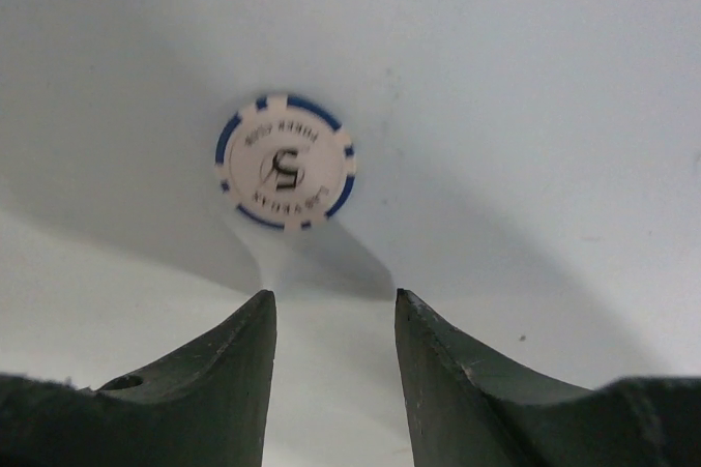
The true width of the blue-and-white poker chip is 1.6 inches.
